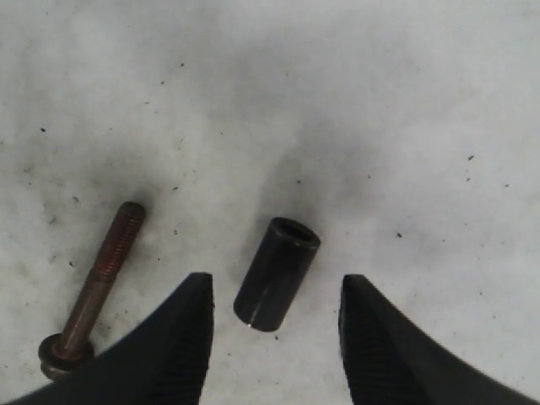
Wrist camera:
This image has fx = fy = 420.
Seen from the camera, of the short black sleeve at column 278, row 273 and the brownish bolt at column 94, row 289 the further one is the brownish bolt.
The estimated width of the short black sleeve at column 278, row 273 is 1.7 centimetres.
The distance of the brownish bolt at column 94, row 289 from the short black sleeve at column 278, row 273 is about 7.2 centimetres.
